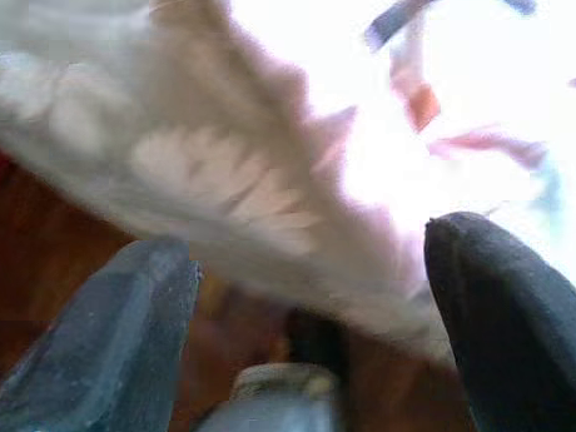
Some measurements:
Input: What's the front-to-back distance from the surface at (117, 299) to the surface at (152, 165), relative to the camera? Round it.
Output: Around 21 cm.
Input: Of the surface at (94, 326) and the surface at (51, 266), which is a longer way from the camera?
Output: The surface at (51, 266).
Input: If you measured straight from the surface at (239, 148) to the surface at (117, 299) with a ruler, what would you get? Round it.
Output: Around 18 cm.
Input: Depth to the surface at (239, 148), please. Round it.
Output: Around 25 cm.
Input: The surface at (521, 273) or the surface at (179, 329), which one's closer?
Output: The surface at (521, 273).
Input: Taking depth into account, what's the distance between the surface at (179, 329) and the surface at (521, 273)? Round it.
Output: Around 6 cm.
